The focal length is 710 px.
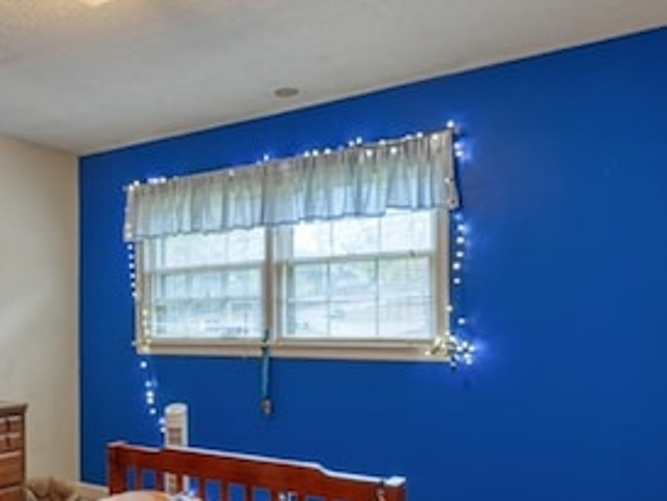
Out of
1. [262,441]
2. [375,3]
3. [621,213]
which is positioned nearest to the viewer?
[375,3]

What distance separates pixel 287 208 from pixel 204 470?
212 cm

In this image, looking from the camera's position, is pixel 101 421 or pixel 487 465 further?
pixel 101 421

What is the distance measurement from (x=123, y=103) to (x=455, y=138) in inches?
70.6

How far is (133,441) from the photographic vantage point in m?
4.57

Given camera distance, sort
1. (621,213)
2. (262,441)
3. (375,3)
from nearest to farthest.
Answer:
(375,3) → (621,213) → (262,441)

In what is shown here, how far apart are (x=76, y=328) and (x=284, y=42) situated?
2.68 meters

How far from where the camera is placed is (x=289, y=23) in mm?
3143

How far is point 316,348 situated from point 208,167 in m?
1.36

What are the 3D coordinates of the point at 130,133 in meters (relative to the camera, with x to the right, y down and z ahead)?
(-1.34, -0.77, 4.62)

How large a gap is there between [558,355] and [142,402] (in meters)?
2.54

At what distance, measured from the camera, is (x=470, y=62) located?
3823 mm

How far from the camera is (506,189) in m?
3.81

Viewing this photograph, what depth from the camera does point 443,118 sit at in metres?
3.97

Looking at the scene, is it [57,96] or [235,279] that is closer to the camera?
[57,96]

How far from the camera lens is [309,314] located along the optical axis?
4242 millimetres

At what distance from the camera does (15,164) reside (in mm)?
4499

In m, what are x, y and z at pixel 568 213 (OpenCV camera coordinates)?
(1.03, -0.15, 3.69)

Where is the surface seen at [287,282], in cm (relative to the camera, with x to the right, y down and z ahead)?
(-30, 20, 432)

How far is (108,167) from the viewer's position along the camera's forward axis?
4.93 metres

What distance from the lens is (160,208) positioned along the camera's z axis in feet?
15.1

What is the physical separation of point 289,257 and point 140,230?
3.58 feet

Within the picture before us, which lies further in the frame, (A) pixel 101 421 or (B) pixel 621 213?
(A) pixel 101 421
